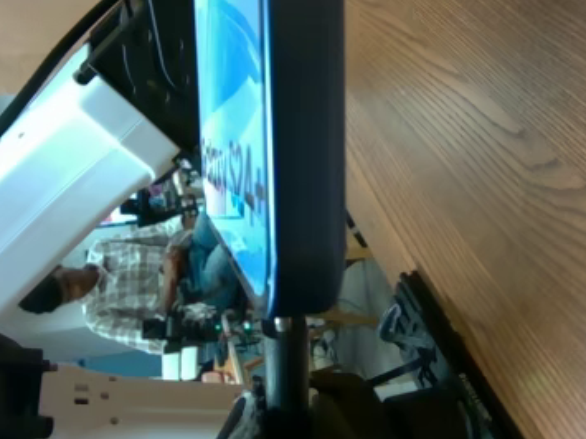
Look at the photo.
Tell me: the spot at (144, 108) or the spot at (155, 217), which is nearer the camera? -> The spot at (144, 108) is closest.
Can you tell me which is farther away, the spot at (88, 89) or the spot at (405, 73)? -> That would be the spot at (405, 73).
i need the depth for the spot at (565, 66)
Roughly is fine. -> It's 0.35 m away.
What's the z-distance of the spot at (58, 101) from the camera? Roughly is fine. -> It's about 0.22 m away.
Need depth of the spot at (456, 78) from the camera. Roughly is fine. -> Close to 0.46 m.
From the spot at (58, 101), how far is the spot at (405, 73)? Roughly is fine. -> Somewhere around 0.40 m.
